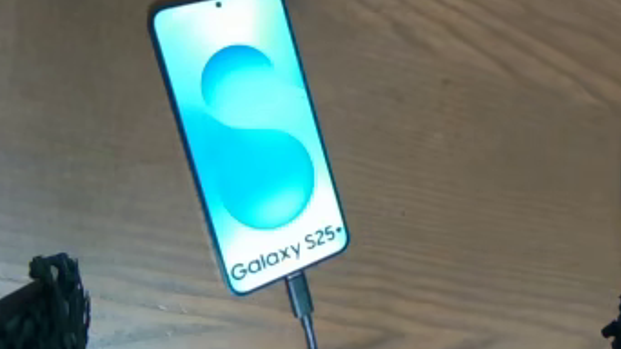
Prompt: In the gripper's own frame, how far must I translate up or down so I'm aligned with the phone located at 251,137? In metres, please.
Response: 0.081 m down

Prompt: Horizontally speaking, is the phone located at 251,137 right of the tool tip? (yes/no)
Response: no

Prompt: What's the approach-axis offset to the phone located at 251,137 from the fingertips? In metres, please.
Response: 0.206 m

